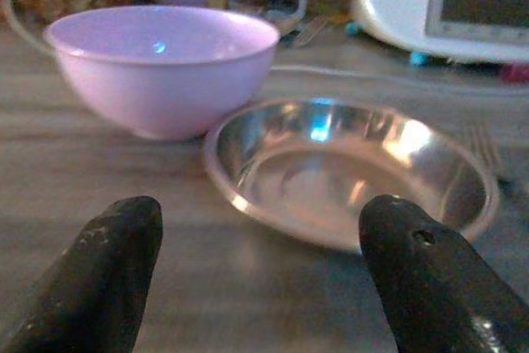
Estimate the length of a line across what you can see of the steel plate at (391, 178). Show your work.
Actual size ≈ 14.7 cm
Opposite edges: (202, 163), (497, 187)
Size in pixels = √((497 - 202)² + (187 - 163)²) = 296 px
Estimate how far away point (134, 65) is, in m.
0.186
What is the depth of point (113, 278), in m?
0.067
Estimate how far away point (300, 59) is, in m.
0.433
